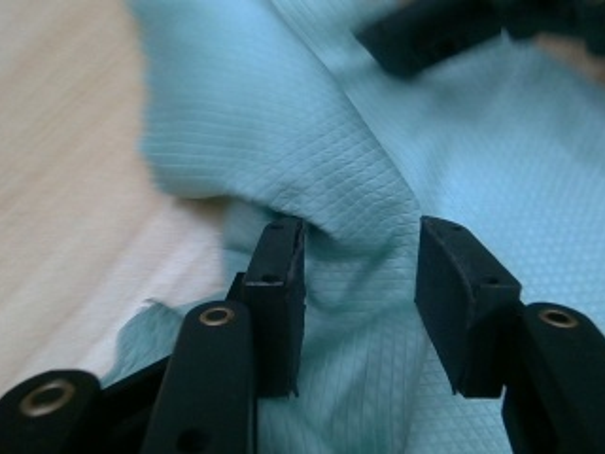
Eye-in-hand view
Need depth of point (326,216) from the camera.
Approximately 10 cm.
how far is it point (311,34) to the cloth at (365,178)
Approximately 8 cm.
So how far away from us is the cloth at (365,178) in this picture?
Approximately 10 cm.
